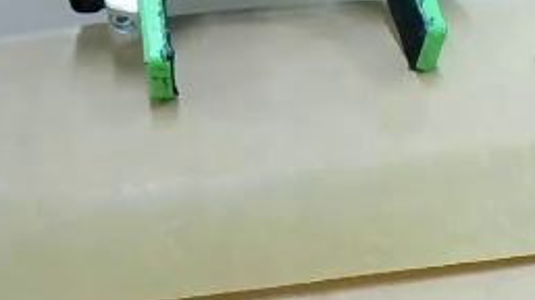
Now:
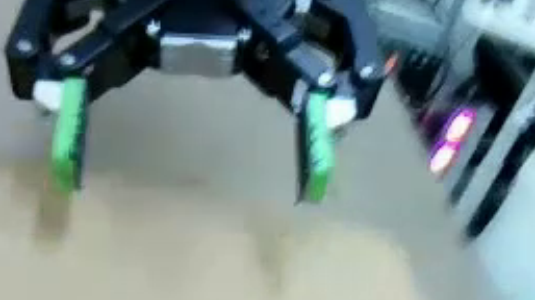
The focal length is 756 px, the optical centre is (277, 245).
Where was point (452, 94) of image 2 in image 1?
out of view
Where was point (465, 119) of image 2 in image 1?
out of view
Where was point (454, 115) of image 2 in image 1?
out of view
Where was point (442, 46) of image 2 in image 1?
out of view
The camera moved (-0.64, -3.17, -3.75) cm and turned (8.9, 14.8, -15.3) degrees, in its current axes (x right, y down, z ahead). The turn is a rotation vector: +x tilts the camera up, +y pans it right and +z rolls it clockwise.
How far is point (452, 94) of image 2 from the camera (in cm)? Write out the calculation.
In image 1: out of view, so can't triangulate
Depth by eye ≈ 212.3 cm
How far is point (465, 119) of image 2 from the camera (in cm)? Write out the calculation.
In image 1: out of view, so can't triangulate
Depth by eye ≈ 212.4 cm
